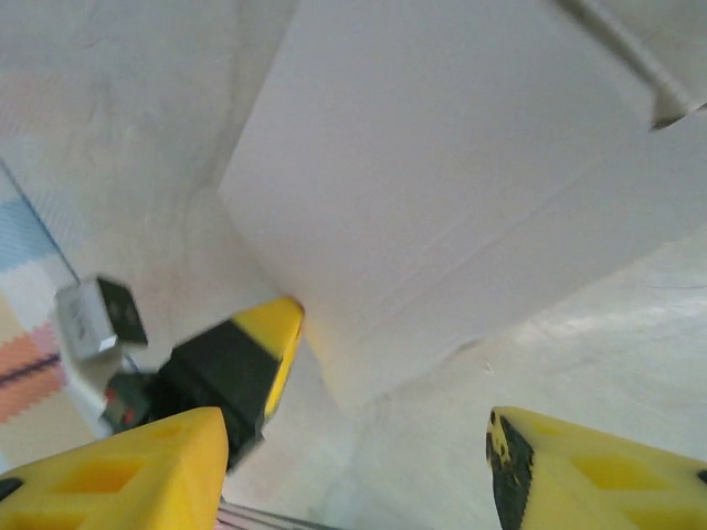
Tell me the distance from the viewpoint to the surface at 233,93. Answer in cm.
26.9 centimeters
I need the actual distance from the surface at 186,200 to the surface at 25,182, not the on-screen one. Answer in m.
0.344 meters
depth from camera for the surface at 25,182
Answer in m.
0.545 meters
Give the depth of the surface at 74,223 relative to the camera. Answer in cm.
50.7 centimeters
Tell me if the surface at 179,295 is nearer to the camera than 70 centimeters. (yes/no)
Yes
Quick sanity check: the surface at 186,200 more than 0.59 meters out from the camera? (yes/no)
No
